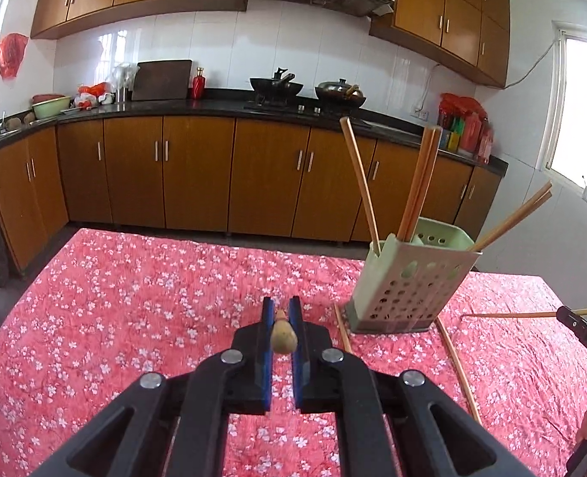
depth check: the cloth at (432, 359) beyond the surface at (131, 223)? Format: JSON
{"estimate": false}
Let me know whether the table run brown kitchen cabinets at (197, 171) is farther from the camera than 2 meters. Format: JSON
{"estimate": false}
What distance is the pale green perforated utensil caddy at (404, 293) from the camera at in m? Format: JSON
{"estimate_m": 0.28}
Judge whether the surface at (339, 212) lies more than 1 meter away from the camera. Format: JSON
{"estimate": true}
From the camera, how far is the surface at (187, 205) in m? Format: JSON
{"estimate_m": 1.39}
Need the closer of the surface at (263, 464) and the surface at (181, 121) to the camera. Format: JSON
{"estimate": "surface at (263, 464)"}
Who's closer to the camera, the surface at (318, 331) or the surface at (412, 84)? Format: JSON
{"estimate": "surface at (318, 331)"}
